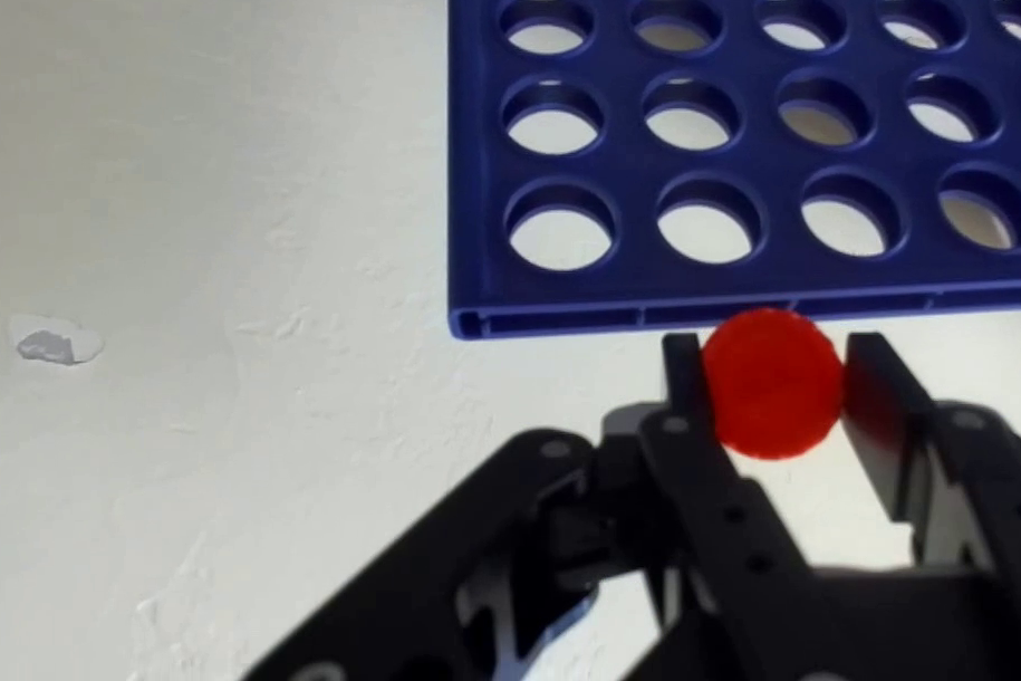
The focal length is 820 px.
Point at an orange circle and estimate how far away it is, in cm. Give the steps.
Location: (773, 393)
Opposite edges: (763, 309), (790, 458)
Size in the image = sqrt((790 - 763)^2 + (458 - 309)^2) = 151 px
Real size: about 3.0 cm
Distance = focal length * real size / size in the image = 820 * 3.0 / 151 = 16.3 cm
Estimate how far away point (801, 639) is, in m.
0.075
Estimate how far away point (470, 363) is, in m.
0.305
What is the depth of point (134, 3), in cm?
27.4
